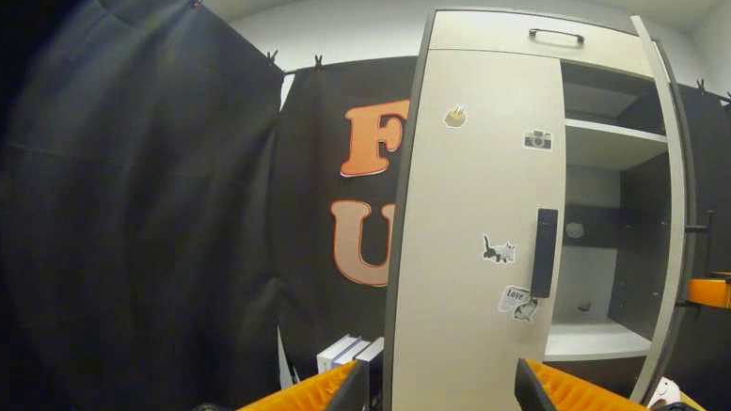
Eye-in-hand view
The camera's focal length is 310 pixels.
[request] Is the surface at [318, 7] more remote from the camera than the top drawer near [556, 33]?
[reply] Yes
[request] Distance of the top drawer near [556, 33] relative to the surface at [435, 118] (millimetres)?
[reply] ~350 mm
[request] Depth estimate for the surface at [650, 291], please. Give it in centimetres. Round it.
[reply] ~38 cm
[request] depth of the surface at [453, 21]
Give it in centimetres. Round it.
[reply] ~51 cm
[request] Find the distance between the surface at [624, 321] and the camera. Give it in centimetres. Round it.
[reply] ~46 cm
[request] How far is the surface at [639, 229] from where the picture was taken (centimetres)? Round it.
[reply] ~47 cm
